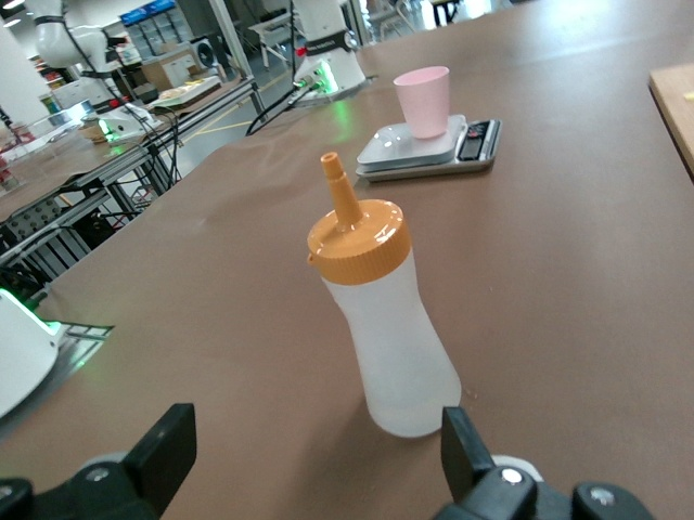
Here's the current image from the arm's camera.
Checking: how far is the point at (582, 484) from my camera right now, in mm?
Depth: 101 mm.
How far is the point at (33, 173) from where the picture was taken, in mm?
1601 mm.
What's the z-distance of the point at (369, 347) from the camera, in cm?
I'd estimate 24.9 cm.
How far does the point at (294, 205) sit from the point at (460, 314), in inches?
Just about 14.3 in.
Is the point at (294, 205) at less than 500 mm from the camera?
no
